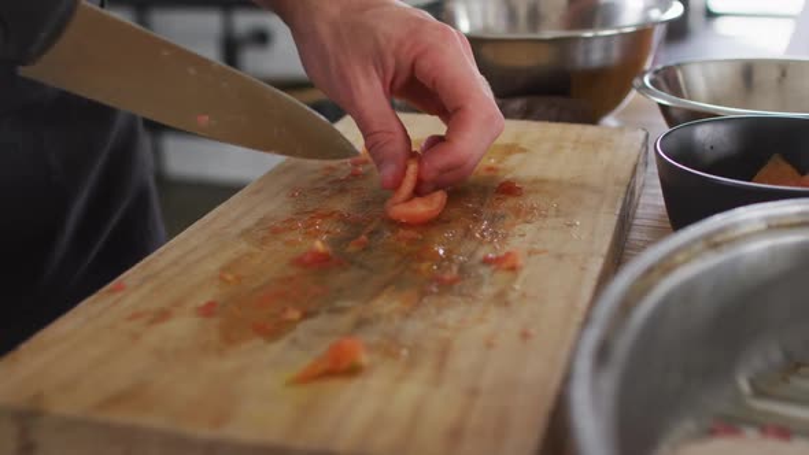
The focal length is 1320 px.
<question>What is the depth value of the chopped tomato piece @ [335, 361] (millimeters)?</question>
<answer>614 millimeters</answer>
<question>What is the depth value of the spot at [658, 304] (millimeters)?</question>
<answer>575 millimeters</answer>
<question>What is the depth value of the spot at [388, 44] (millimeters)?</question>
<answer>809 millimeters</answer>
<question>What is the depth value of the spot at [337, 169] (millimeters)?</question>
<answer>870 millimeters</answer>
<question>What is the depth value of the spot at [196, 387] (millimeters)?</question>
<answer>606 millimeters</answer>
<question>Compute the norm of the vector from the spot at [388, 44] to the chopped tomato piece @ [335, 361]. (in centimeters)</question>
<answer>26.2 centimeters</answer>
